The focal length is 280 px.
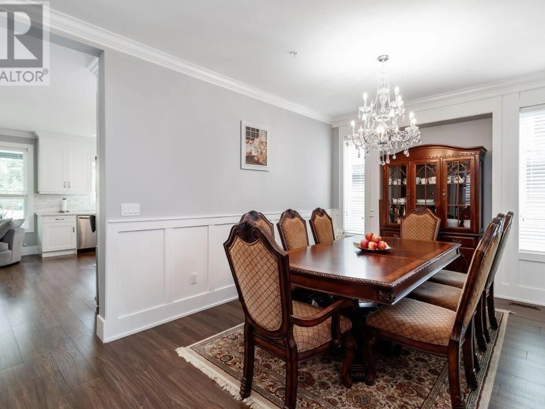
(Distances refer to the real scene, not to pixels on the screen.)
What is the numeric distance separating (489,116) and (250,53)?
3187mm

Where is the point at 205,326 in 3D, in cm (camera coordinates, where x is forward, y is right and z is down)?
(282, -65, 120)

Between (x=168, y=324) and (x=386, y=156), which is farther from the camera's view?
(x=386, y=156)

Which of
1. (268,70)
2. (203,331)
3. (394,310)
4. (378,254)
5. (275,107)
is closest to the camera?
(394,310)

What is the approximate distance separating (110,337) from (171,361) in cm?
72

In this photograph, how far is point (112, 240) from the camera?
259 cm

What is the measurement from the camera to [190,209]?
3165 millimetres

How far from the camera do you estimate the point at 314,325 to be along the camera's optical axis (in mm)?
1459

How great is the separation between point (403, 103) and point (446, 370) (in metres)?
3.12

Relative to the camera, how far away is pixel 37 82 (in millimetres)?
3595

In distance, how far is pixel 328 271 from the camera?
1800 millimetres

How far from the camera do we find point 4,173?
6.22m

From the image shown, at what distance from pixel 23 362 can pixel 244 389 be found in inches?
69.2

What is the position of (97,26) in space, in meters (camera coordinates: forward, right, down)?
(2.43, -1.45, -1.48)

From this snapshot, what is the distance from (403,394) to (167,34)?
329cm

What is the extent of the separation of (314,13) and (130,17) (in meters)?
1.46

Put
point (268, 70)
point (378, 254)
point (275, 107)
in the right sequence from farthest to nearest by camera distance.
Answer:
point (275, 107) → point (268, 70) → point (378, 254)

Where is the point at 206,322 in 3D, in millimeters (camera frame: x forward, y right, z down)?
(2936, -667, 1204)

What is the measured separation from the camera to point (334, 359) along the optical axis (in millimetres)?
2149

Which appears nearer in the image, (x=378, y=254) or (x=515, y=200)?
(x=378, y=254)

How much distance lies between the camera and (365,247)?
243 cm

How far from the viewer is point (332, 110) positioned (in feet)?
15.4

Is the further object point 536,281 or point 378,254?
point 536,281
